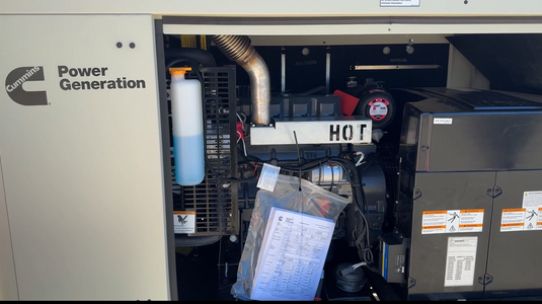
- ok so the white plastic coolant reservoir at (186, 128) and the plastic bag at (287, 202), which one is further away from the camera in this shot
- The plastic bag.
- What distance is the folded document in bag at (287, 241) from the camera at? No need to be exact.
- ~6 feet.
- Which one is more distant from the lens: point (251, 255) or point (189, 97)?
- Point (251, 255).
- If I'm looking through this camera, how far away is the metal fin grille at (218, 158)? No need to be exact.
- ~5 feet.
